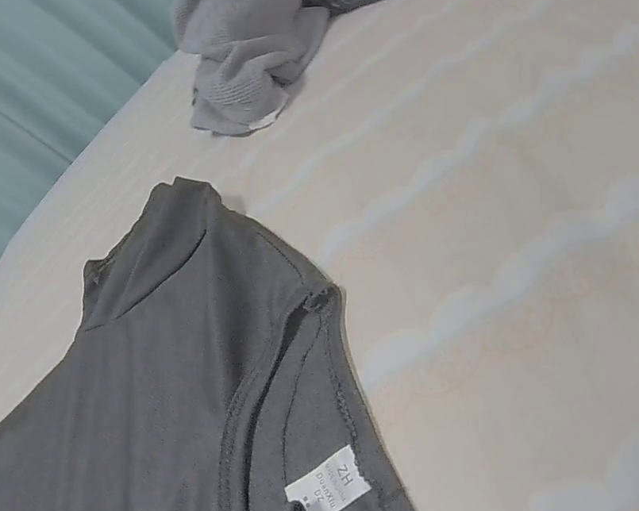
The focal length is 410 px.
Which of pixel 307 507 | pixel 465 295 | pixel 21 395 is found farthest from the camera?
pixel 21 395

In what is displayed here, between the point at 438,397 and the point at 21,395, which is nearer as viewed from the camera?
the point at 438,397

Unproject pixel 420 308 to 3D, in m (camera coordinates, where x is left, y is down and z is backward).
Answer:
(-0.040, 0.019, -0.167)

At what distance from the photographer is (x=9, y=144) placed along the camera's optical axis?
1.40 metres

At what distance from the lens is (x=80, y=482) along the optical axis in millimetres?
197

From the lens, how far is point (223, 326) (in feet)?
0.68

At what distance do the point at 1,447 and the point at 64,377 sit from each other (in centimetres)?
13.0

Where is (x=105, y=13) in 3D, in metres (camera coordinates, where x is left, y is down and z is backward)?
(0.658, -0.892, -1.277)

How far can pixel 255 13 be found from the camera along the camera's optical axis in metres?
0.38

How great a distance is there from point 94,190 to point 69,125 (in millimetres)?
1032

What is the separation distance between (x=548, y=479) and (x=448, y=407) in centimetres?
4.0

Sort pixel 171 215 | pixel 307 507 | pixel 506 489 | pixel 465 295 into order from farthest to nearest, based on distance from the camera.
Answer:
pixel 171 215, pixel 465 295, pixel 307 507, pixel 506 489

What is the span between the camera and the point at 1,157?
141.0 cm

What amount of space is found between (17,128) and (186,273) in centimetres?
163.2

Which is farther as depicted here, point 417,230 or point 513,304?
point 417,230

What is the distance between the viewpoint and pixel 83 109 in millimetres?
1430

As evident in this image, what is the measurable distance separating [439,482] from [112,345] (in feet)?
0.81

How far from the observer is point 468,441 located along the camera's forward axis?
4.86 inches

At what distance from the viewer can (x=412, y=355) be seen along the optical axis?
0.509 feet

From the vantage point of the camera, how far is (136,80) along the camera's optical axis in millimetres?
1437

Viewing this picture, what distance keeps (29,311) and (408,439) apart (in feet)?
1.92

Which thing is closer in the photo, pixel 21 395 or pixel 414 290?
pixel 414 290

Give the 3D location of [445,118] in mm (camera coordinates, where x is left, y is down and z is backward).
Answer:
(-69, -75, -234)
